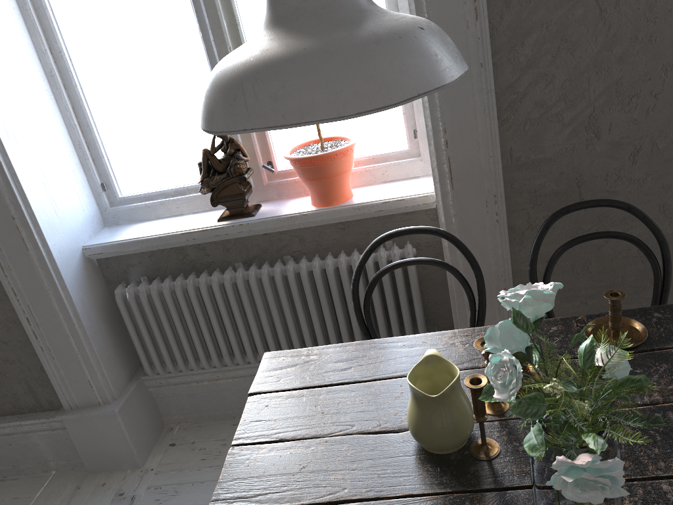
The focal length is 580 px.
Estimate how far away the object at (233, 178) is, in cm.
214.6
